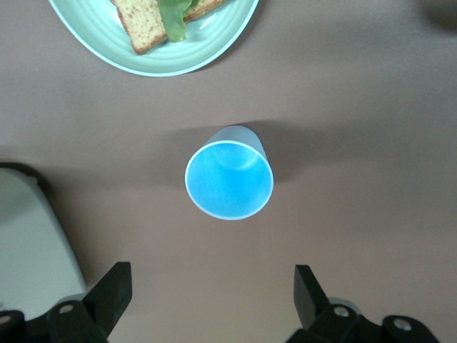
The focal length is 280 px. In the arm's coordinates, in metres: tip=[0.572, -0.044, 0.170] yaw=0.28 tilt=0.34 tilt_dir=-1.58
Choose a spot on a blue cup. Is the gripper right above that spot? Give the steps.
Blue cup: at (229, 174)
Going straight down, the gripper lands at: (236, 167)
Gap right in the picture ≈ -0.008 m
Gap up in the picture ≈ -0.005 m
Picture right, in the arm's axes = (cos(yaw), sin(yaw)) = (cos(0.28), sin(0.28)) = (0.961, 0.276)
Picture up, in the arm's axes = (-sin(yaw), cos(yaw)) = (-0.276, 0.961)
Move = gap right * picture right + gap up * picture up = -0.008 * (0.961, 0.276) + (-0.005) * (-0.276, 0.961) = (-0.006, -0.007) m
Target = tip + move = (0.572, -0.044) + (-0.006, -0.007) = (0.566, -0.051) m
Distance to move = sqrt((-0.006)^2 + (-0.007)^2) = 0.009 m
Lined up (within 0.02 m)? 0.009 < 0.02, so yes
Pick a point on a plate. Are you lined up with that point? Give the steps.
Plate: at (93, 21)
Going straight down, the gripper lands at: (236, 167)
Gap right in the picture ≈ -0.133 m
Gap up in the picture ≈ 0.153 m
Picture right, in the arm's axes = (cos(yaw), sin(yaw)) = (cos(0.28), sin(0.28)) = (0.961, 0.276)
Picture up, in the arm's axes = (-sin(yaw), cos(yaw)) = (-0.276, 0.961)
Move = gap right * picture right + gap up * picture up = -0.133 * (0.961, 0.276) + 0.153 * (-0.276, 0.961) = (-0.170, 0.110) m
Target = tip + move = (0.572, -0.044) + (-0.170, 0.110) = (0.402, 0.066) m
Distance to move = sqrt((-0.170)^2 + 0.110^2) = 0.202 m
Lined up (within 0.02 m)? 0.202 >= 0.02, so no
